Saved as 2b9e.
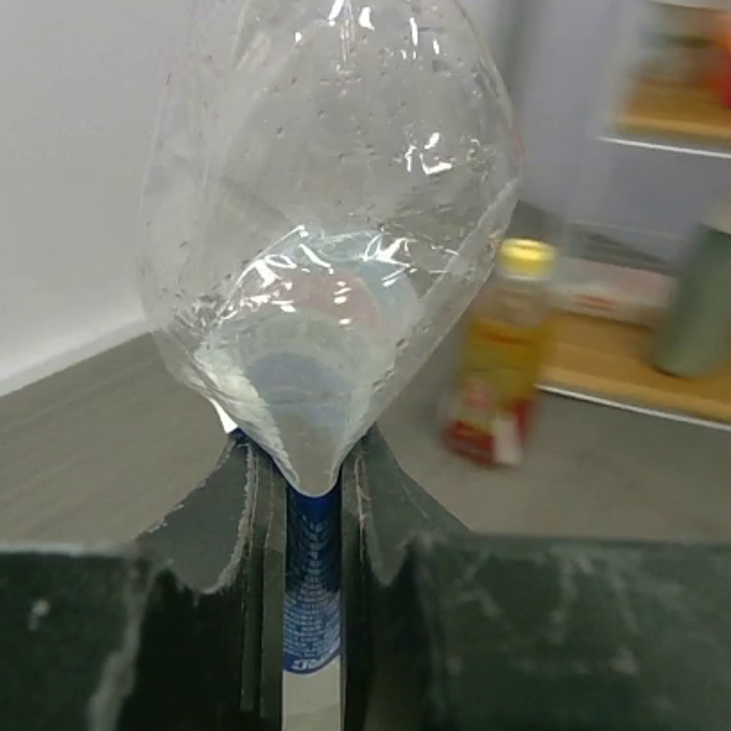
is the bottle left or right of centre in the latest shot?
Right
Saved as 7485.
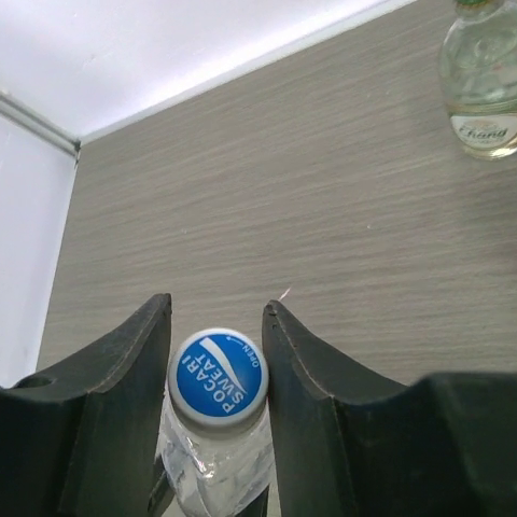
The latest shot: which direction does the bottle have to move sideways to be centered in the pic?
Left
